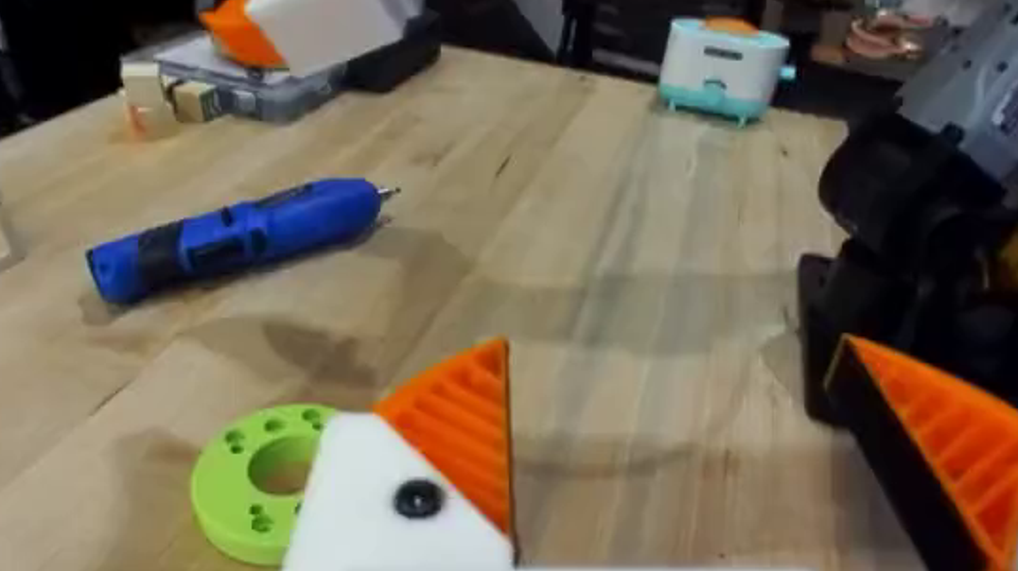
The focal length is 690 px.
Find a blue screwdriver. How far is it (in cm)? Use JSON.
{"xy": [316, 214], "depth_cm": 49.2}
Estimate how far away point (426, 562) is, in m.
0.116
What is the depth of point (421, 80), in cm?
83.5
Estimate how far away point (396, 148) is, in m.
0.675
